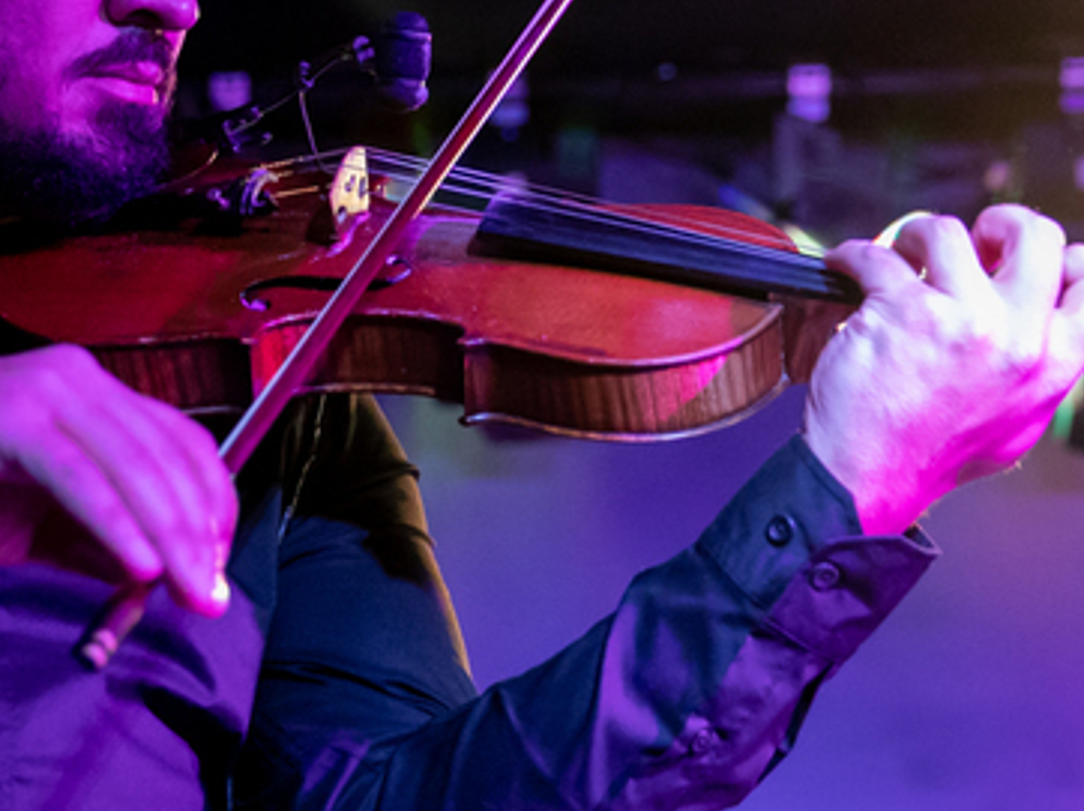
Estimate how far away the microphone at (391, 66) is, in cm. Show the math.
Opposite edges: (403, 10), (404, 109)
Real size parallel to the image plane ≈ 8.4 cm
Size in the image = √((404 - 403)² + (109 - 10)²) = 99 px
Focal length ≈ 2150 px
Distance = focal length × real size / size in the image = 2150 × 8.4 / 99 = 182.4 cm
